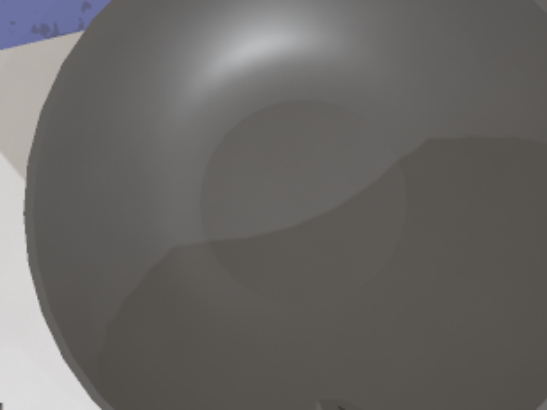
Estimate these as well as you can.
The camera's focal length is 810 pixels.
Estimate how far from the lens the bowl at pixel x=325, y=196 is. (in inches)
Looks like 12.0 inches.
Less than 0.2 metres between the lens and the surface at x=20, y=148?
nope
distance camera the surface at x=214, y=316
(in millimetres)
Somewhere near 302 millimetres.
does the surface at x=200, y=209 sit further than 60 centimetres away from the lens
nope
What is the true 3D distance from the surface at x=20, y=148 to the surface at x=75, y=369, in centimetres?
It's about 9.3 centimetres.
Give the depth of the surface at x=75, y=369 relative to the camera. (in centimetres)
Close to 25.3 centimetres.
